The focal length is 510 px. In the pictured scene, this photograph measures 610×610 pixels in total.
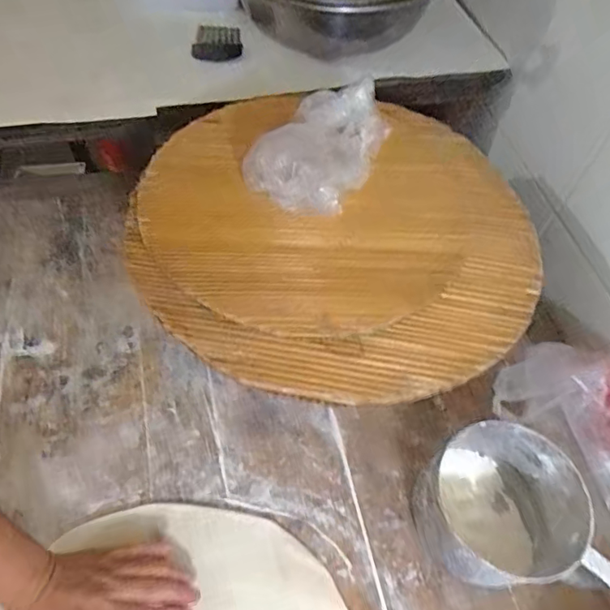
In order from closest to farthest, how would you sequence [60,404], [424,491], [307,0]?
1. [424,491]
2. [60,404]
3. [307,0]

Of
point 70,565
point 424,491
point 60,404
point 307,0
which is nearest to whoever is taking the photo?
point 70,565

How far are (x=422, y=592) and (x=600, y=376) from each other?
329 millimetres

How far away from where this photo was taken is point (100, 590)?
0.427 metres

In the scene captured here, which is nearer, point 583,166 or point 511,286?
point 511,286

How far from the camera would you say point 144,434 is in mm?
570

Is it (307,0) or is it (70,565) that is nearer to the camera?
(70,565)

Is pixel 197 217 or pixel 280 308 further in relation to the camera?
pixel 197 217

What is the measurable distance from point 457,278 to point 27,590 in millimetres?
494

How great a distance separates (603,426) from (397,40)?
610mm

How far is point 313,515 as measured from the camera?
0.532 metres

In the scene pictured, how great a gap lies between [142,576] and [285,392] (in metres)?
0.214

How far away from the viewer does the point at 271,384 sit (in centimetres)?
45.4

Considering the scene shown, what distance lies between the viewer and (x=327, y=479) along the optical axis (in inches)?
21.88

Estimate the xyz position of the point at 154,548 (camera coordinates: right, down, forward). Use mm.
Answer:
(-146, 236, 476)

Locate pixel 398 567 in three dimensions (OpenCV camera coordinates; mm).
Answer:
(94, 267, 514)

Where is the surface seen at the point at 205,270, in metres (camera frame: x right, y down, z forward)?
(-0.100, -0.034, 0.509)

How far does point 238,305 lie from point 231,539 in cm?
23.9

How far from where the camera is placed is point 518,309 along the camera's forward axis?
0.536 metres

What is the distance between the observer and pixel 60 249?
2.268ft

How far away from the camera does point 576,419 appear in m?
0.653

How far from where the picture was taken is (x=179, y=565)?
473 mm

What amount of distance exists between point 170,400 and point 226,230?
212 mm
